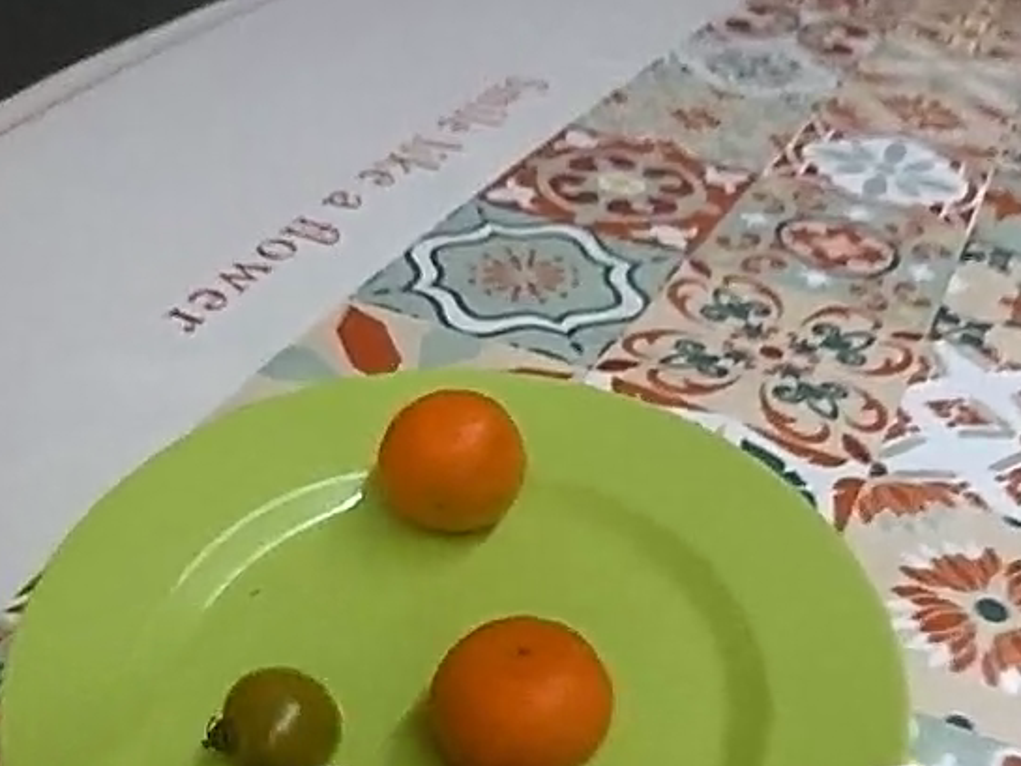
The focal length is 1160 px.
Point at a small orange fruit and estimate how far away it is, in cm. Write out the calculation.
Position in the image: (519, 695)
Edges: (457, 641), (580, 765)
Span in pixels = sqrt((580 - 457)**2 + (765 - 641)**2) = 175 px
True span ~ 3.9 cm
Distance from the camera = focal length * true span / span in pixels = 1160 * 3.9 / 175 = 25.9 cm
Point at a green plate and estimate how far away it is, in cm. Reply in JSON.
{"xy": [739, 628], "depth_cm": 30.0}
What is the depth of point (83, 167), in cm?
50.1
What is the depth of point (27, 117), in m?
0.544
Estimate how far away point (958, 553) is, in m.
0.345
